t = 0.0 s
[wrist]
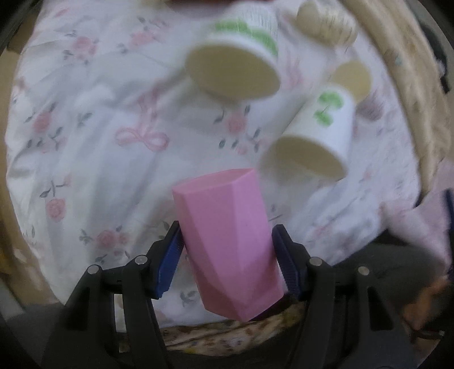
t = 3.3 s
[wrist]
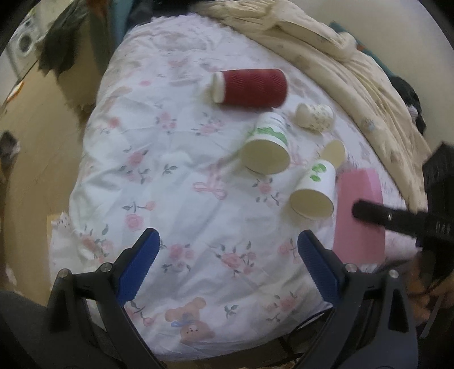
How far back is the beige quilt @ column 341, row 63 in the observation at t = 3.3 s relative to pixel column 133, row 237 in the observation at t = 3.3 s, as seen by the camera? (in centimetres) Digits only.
32.7
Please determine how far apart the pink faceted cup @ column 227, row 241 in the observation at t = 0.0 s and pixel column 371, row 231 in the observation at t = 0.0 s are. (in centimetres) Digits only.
28.0
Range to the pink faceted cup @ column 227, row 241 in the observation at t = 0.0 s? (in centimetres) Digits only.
9.8
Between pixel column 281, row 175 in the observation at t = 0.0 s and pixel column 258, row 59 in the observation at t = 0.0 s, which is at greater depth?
pixel column 281, row 175 in the observation at t = 0.0 s
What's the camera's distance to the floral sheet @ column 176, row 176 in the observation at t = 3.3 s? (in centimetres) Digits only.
22.3
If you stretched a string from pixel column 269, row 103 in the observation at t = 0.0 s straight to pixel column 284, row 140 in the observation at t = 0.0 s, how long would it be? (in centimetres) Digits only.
4.6
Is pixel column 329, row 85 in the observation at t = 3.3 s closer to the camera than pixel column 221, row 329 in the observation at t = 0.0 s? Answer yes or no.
no
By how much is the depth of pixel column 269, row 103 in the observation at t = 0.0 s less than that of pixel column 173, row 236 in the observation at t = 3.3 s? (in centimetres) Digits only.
2.7
